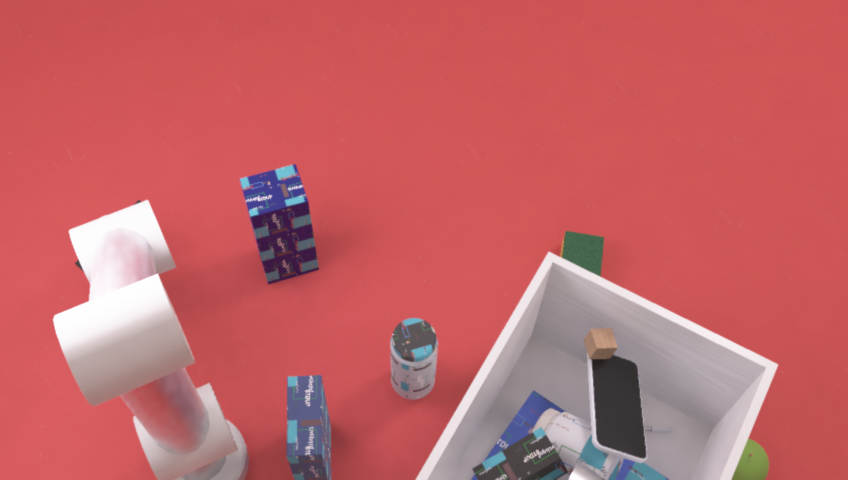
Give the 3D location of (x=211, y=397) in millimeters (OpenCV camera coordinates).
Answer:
(-253, 188, 1122)

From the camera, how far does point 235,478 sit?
1210mm

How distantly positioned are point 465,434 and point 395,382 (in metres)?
0.15

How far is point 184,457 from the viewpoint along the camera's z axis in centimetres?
110.3

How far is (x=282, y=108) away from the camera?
5.101 feet

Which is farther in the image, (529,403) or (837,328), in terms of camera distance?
(837,328)

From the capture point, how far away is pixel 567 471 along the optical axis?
109.8cm

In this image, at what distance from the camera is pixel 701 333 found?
1.12 metres

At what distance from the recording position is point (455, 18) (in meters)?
1.66

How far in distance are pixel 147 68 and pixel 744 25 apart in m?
1.04

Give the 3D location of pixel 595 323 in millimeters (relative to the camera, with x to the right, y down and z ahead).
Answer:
(225, 109, 1232)

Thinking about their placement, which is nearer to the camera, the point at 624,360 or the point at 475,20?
the point at 624,360

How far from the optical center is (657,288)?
1.40 m

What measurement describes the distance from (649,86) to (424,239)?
19.26 inches

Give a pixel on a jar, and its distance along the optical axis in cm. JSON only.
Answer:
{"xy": [413, 358], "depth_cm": 118.1}

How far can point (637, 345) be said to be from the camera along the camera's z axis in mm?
1220

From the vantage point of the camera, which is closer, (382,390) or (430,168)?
(382,390)

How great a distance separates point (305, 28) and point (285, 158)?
0.911 feet
